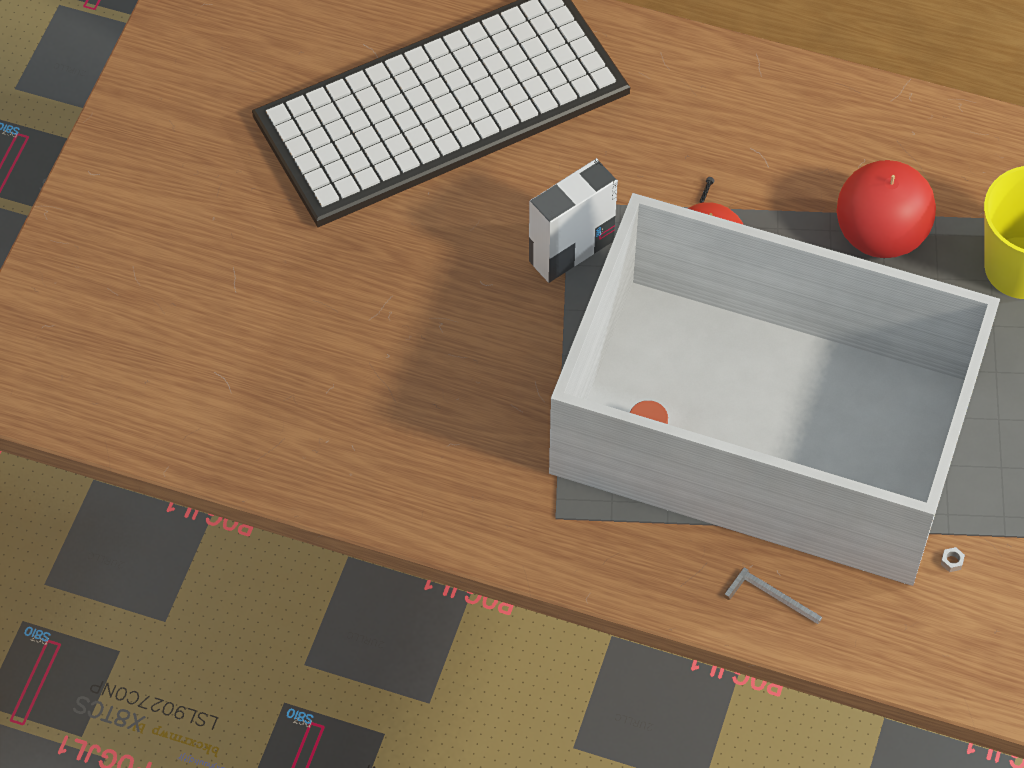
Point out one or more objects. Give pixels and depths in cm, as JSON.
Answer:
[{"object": "box", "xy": [572, 220], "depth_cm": 215.4}, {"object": "nut", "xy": [952, 553], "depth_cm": 208.0}]

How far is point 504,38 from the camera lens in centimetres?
232.1

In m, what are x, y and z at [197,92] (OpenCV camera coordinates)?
(-0.274, -0.254, 2.313)

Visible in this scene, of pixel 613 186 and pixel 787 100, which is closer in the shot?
pixel 613 186

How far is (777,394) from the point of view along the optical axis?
2152mm

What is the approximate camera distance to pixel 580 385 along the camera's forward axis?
2.090 m

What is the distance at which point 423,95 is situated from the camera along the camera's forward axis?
2.290 m

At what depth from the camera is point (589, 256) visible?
222.2 cm

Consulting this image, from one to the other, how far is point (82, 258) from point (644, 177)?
18.92 inches

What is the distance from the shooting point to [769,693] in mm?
2780

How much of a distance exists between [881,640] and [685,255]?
1.144 ft

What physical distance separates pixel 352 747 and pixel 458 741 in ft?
0.361

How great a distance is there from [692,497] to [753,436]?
0.094 meters

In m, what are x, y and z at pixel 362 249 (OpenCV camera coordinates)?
(-0.126, -0.113, 2.230)

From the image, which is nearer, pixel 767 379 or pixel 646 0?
pixel 767 379

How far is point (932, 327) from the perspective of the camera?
211.1cm

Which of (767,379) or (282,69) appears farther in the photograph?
(282,69)

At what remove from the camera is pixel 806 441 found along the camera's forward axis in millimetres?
2130
